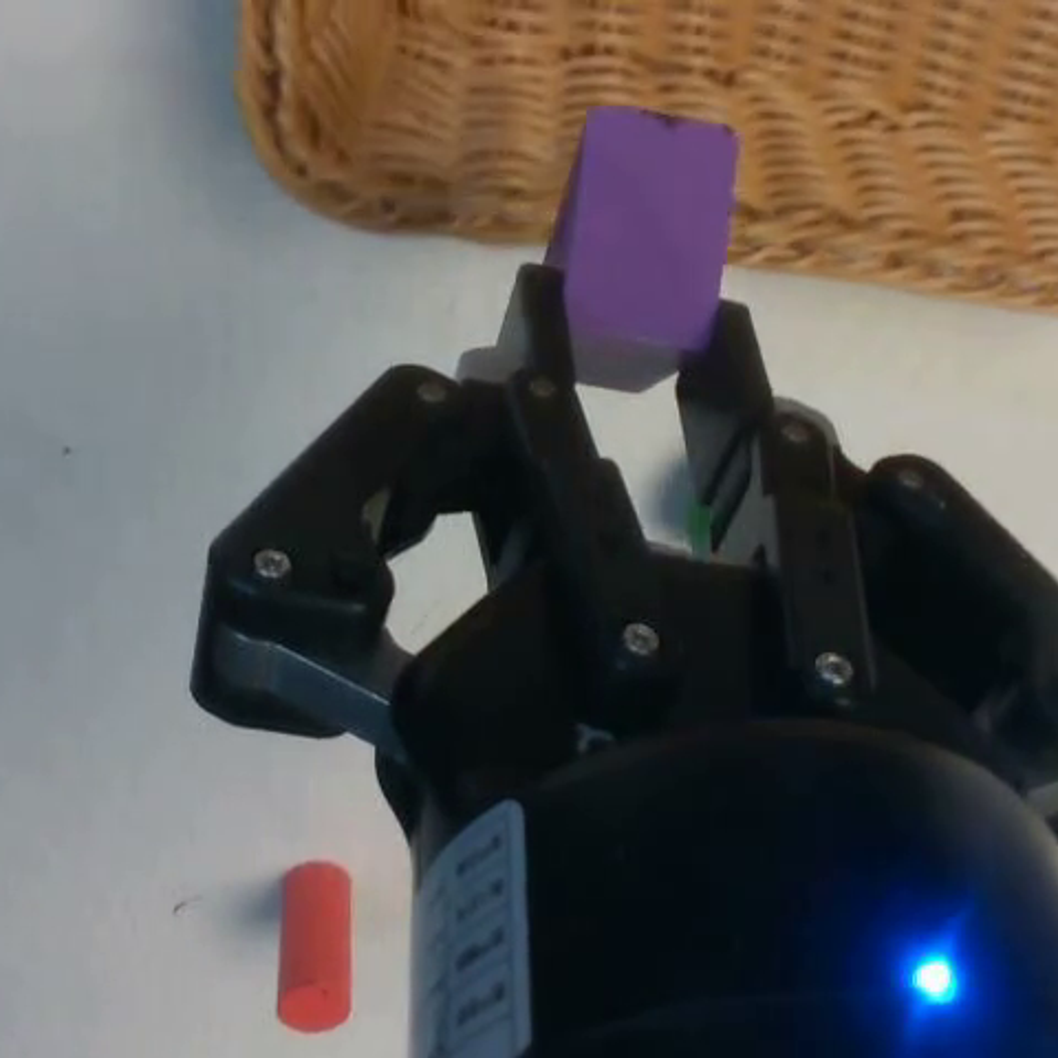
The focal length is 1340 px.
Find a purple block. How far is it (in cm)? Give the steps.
Position in the image: (640, 236)
Opposite edges: (610, 387), (664, 117)
Size in pixels = √((664 − 610)² + (387 − 117)²) = 275 px
Real size ≈ 4.5 cm
Distance = focal length × real size ÷ size in pixels = 1340 × 4.5 ÷ 275 = 21.9 cm
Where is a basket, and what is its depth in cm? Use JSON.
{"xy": [940, 144], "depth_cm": 35.4}
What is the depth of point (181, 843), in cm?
53.1
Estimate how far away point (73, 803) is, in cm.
51.3
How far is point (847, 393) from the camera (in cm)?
42.4
